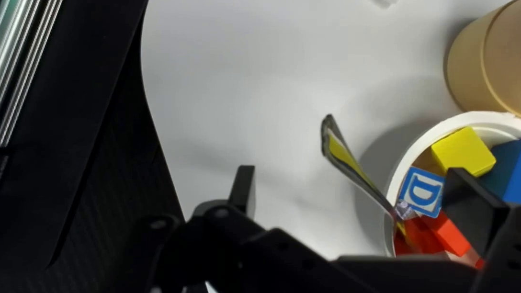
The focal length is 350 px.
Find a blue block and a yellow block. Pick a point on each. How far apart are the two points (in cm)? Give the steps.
Blue block: at (515, 178), depth: about 23.7 cm
Yellow block: at (460, 151), depth: about 24.4 cm
Offset across the image: about 3.9 cm
Depth offset = 24.4 - 23.7 = 0.7 cm
Distance = sqrt(offset across the image^2 + depth offset^2) = sqrt(3.9^2 + 0.7^2) = 4.0 cm
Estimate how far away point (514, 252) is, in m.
0.089
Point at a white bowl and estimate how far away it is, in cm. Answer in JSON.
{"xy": [499, 127], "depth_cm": 25.1}
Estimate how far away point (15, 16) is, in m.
0.223
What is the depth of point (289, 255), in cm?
8.8
